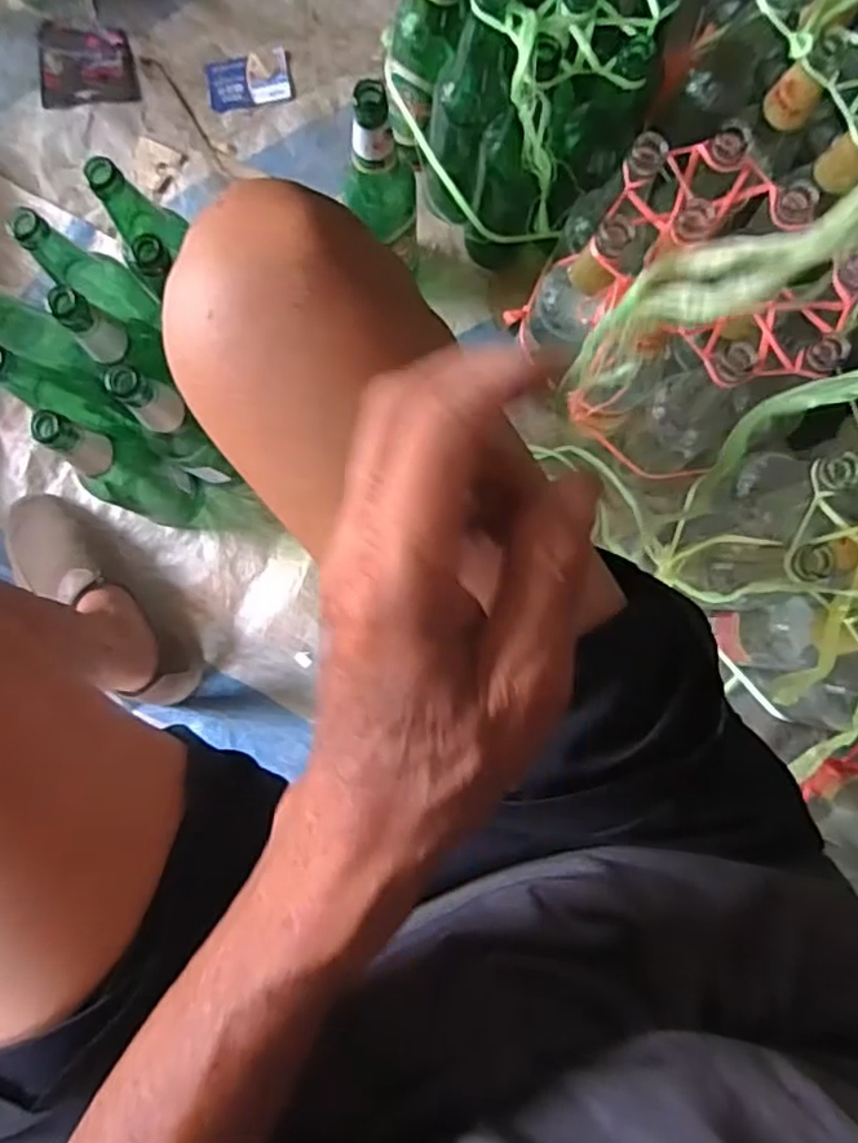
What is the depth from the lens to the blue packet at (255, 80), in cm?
86.2
